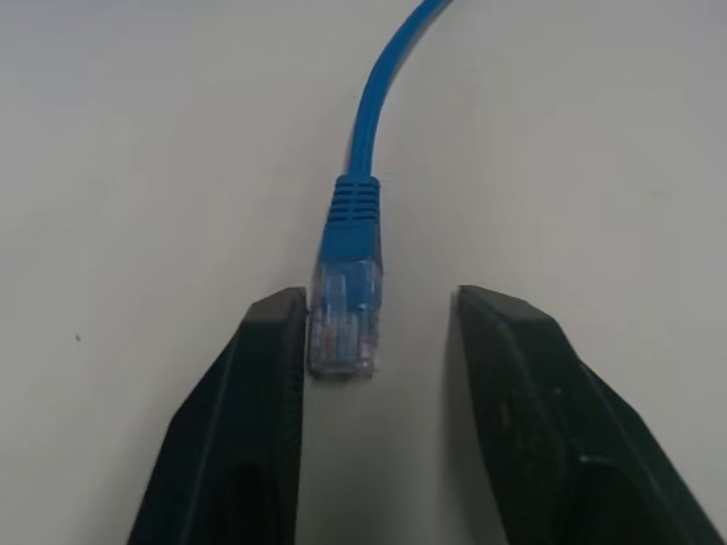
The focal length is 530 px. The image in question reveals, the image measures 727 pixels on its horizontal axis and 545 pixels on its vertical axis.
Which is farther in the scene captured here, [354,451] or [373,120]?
[373,120]

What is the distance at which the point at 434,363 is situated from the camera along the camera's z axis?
98mm

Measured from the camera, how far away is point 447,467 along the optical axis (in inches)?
3.46

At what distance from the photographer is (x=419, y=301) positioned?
10.4 cm

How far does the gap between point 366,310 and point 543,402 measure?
0.123 ft

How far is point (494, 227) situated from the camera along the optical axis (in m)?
0.11

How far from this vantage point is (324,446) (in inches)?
3.56

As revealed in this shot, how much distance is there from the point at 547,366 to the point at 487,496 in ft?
0.09

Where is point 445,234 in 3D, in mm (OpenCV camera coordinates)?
(17, -8, 111)

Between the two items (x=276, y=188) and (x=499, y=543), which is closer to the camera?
(x=499, y=543)

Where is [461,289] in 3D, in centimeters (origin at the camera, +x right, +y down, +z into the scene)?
(1.8, 0.3, 10.0)

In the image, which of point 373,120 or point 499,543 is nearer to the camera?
point 499,543

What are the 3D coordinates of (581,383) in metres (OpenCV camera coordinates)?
(0.028, 0.014, 0.069)

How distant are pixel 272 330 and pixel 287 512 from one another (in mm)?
27

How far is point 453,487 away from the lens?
86 mm

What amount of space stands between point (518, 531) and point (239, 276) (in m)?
0.07

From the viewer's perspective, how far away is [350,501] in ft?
0.28

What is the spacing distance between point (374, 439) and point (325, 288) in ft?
0.09

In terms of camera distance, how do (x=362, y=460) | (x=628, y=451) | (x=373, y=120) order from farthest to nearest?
(x=373, y=120) > (x=362, y=460) > (x=628, y=451)

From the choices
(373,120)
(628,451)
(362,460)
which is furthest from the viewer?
(373,120)

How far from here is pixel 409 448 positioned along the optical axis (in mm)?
90

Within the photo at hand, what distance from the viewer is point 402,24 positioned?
0.15 meters
